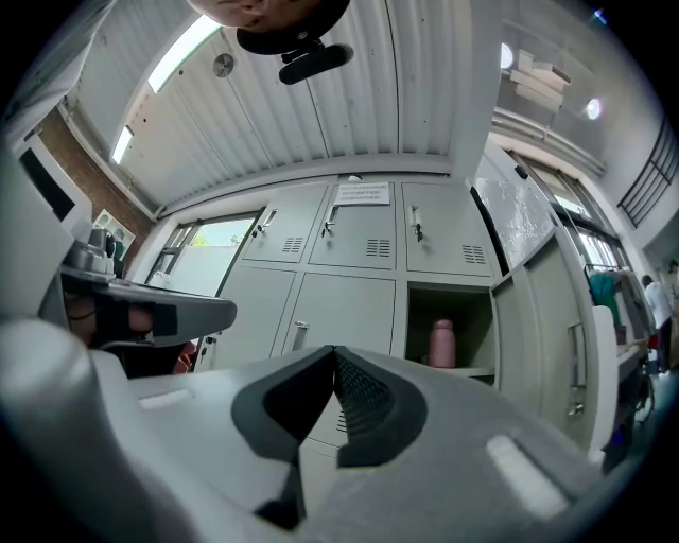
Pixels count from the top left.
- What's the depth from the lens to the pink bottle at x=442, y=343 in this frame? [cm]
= 36.6
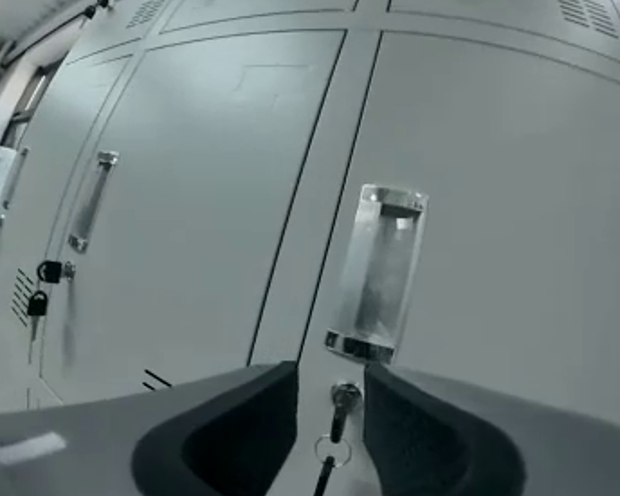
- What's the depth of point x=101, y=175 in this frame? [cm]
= 24.3
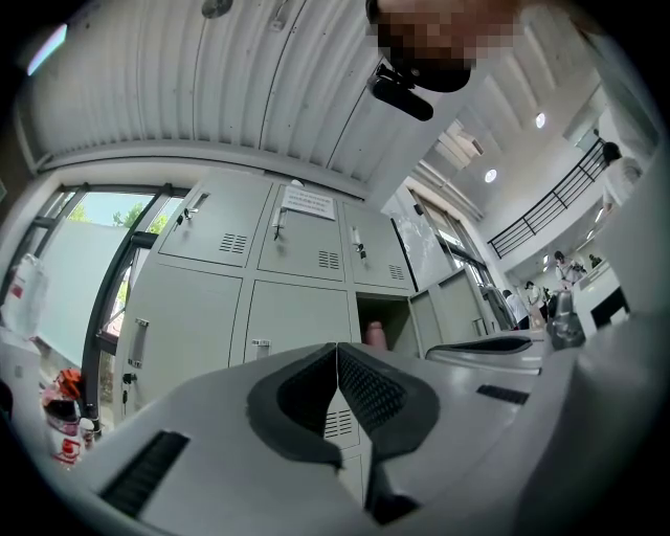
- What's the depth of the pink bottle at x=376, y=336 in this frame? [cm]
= 52.1
